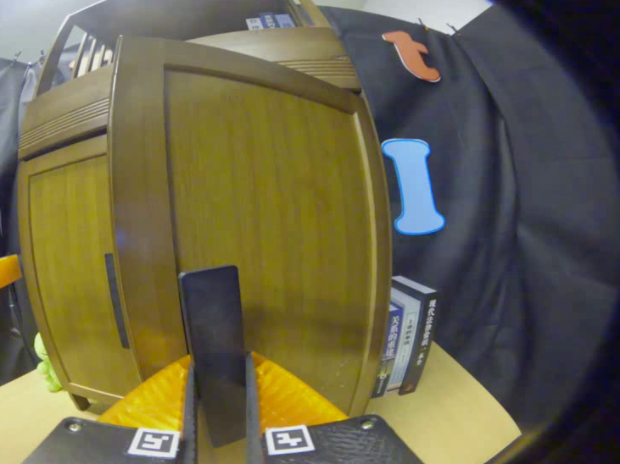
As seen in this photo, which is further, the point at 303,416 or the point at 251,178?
the point at 251,178

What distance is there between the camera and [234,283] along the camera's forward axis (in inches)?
5.03

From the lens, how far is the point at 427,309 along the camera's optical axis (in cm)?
46.6

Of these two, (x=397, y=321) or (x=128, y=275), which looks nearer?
(x=128, y=275)

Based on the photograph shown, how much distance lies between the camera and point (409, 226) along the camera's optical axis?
2.428ft

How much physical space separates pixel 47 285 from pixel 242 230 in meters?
0.374

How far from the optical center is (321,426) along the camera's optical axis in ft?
0.221

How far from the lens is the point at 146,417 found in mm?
61

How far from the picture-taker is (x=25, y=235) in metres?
0.243

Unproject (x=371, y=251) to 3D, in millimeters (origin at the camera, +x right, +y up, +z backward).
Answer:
(70, -23, -296)

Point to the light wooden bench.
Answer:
(456, 424)

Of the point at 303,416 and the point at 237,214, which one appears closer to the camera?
the point at 303,416

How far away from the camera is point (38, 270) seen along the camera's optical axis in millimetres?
256

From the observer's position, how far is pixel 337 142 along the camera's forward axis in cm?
25.8

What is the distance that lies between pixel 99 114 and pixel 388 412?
0.781m

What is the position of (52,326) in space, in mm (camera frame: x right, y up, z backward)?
(-413, -184, -269)

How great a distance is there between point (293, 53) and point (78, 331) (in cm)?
57.1

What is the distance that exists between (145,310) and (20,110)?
999 mm
